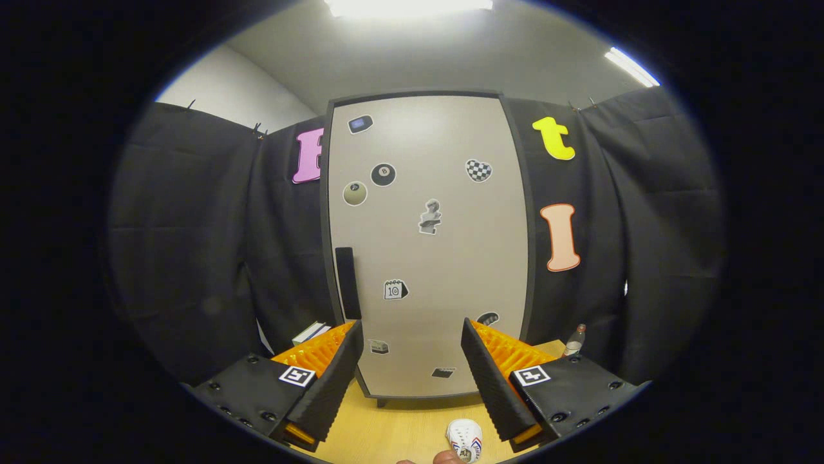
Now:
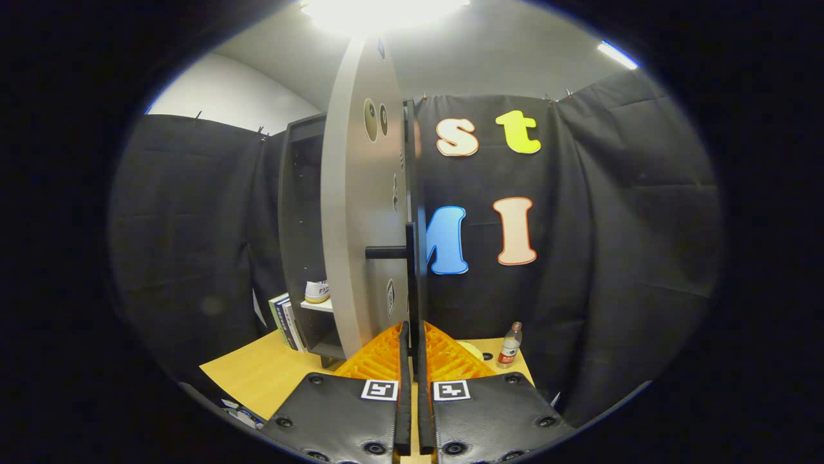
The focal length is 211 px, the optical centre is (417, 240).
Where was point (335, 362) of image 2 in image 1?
hidden
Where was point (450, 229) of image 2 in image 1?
hidden
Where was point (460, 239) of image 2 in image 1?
hidden
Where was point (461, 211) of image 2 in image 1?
hidden
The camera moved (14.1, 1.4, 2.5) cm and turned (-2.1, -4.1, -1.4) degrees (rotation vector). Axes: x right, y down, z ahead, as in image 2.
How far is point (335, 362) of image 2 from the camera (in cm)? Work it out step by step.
Same point in image 1: hidden, so can't triangulate
Depth by eye ≈ 60.7 cm
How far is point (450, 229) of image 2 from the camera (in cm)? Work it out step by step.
Same point in image 1: hidden, so can't triangulate
Depth by eye ≈ 80.3 cm
